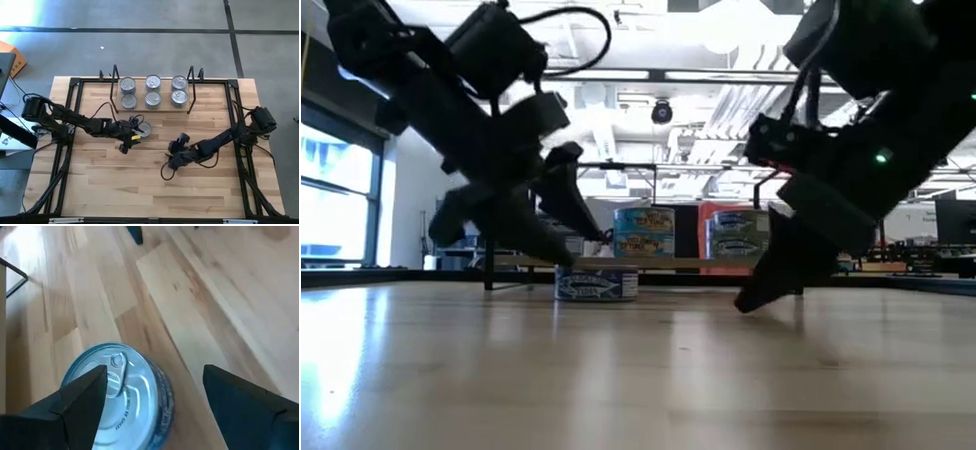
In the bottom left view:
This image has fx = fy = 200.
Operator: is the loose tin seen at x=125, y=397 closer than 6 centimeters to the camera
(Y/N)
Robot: N
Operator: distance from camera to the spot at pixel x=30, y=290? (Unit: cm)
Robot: 28.8 centimeters
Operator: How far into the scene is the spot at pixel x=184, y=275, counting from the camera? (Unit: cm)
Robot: 18.1 centimeters
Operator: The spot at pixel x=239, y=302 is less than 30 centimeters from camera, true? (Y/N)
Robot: Y
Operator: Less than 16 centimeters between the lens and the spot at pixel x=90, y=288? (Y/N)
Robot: N
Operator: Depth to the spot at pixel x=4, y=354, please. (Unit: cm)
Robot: 20.1 centimeters
